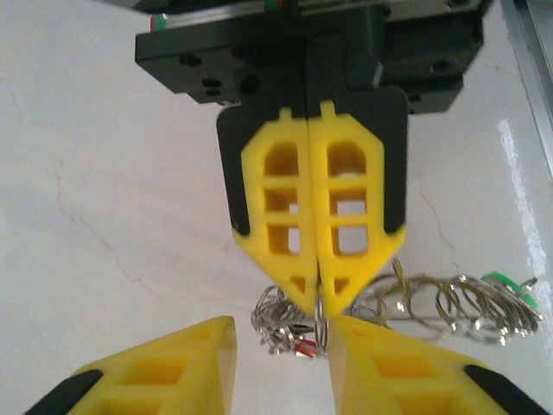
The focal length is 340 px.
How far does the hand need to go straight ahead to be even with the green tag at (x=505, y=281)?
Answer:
around 11.4 cm
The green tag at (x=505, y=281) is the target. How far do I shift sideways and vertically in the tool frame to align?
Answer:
right 15.1 cm; down 7.1 cm
